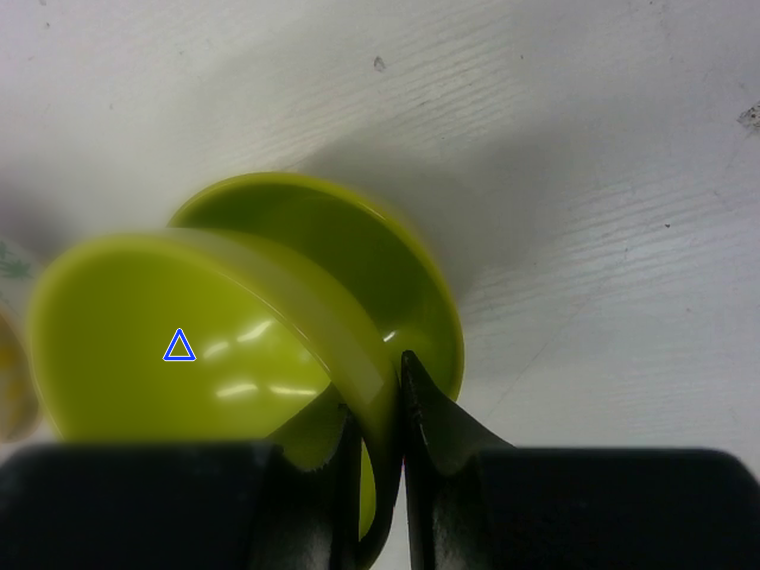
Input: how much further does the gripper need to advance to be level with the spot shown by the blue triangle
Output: 0.8 centimeters
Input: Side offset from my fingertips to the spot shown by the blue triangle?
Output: Left by 7.3 centimeters
